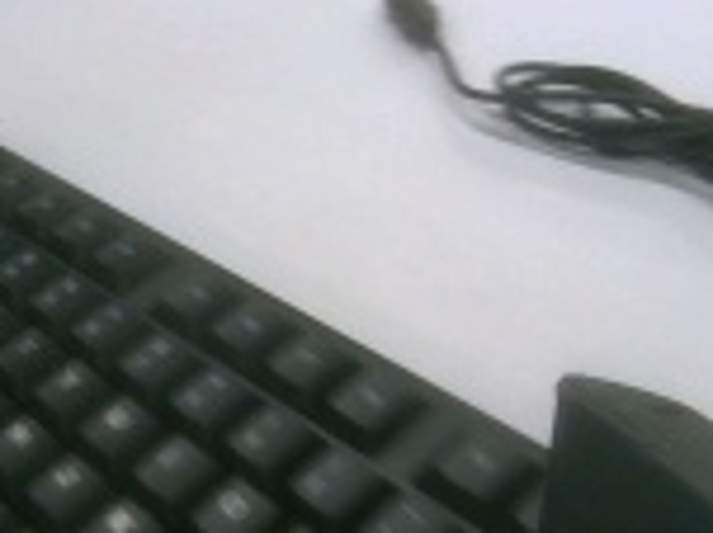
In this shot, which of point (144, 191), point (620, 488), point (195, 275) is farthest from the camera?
point (144, 191)

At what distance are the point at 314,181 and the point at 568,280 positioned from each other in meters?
0.09

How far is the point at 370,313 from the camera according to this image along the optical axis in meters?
0.28

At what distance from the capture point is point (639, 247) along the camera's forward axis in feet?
0.97

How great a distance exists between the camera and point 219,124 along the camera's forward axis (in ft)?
1.19

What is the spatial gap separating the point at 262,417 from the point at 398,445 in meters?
0.03

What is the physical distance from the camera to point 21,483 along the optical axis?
215mm

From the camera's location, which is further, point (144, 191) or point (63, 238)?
point (144, 191)

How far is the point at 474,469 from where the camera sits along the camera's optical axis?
210mm

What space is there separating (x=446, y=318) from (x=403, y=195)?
57mm

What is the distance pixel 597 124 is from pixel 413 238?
0.212 feet

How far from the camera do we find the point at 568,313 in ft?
0.91

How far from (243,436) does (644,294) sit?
118mm

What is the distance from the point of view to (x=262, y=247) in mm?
307

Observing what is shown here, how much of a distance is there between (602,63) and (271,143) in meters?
0.11

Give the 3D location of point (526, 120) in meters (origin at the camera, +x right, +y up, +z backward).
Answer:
(0.050, 0.044, -0.340)

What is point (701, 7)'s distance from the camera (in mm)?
397

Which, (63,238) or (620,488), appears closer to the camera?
(620,488)

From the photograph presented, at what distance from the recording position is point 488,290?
28.7 centimetres

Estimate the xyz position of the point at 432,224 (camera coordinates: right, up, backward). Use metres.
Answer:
(0.020, 0.012, -0.311)

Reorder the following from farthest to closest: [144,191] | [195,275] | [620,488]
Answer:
[144,191], [195,275], [620,488]

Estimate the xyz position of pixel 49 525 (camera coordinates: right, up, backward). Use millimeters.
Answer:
(-65, -55, -207)
